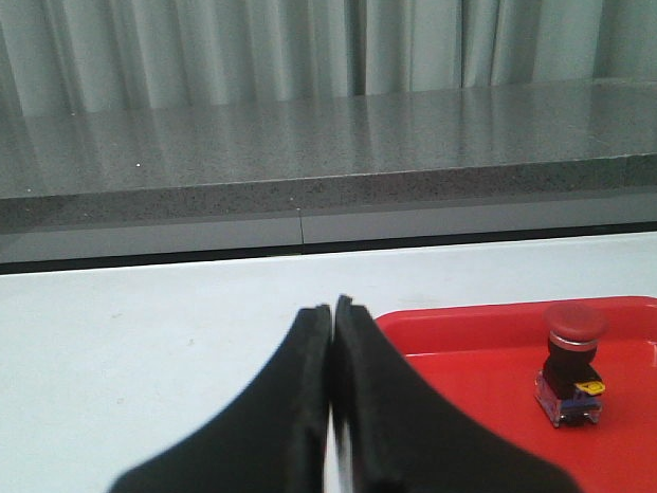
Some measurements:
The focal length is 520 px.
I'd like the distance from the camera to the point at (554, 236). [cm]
~64.2 cm.
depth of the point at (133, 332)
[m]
~0.510 m.
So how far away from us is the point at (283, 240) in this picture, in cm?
~64.6 cm.
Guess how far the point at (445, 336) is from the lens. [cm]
~43.8 cm.
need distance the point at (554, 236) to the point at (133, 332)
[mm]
~495 mm.
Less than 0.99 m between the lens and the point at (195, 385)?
Yes.
